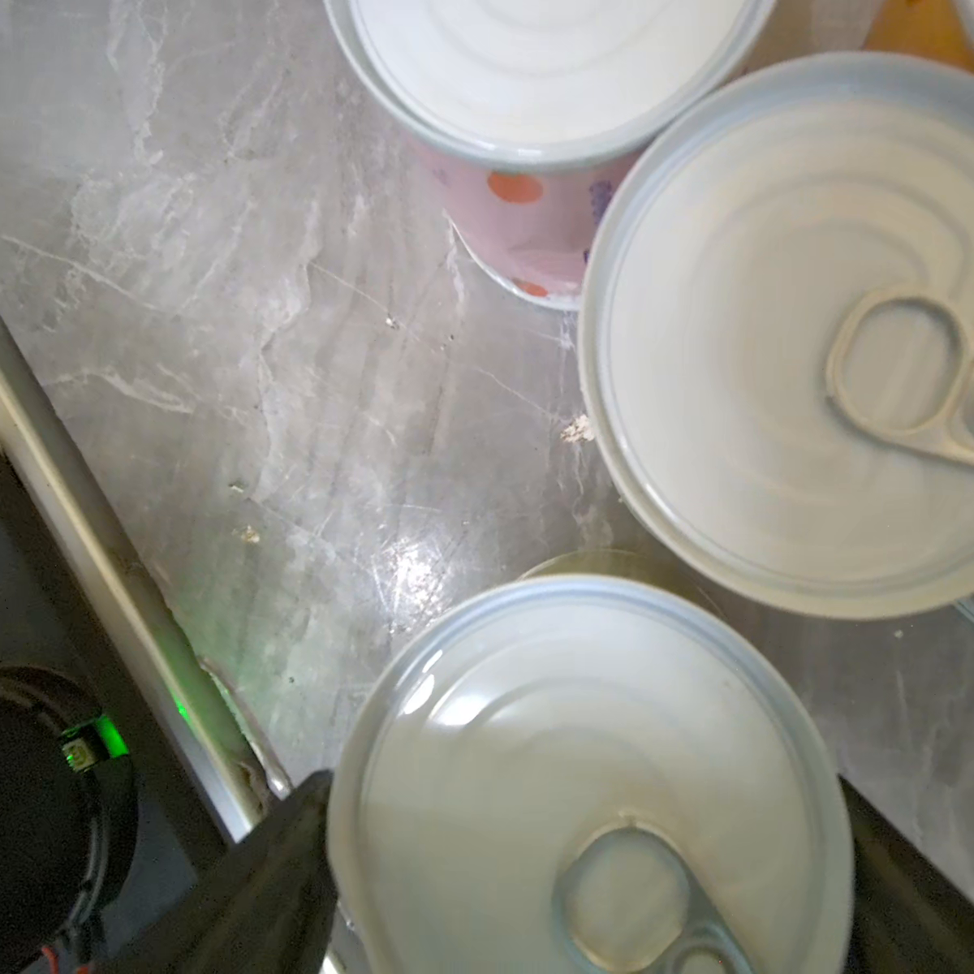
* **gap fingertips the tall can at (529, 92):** 10.8cm
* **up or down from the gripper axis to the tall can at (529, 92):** up
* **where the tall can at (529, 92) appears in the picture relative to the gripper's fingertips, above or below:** above
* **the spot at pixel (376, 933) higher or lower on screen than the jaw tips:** lower
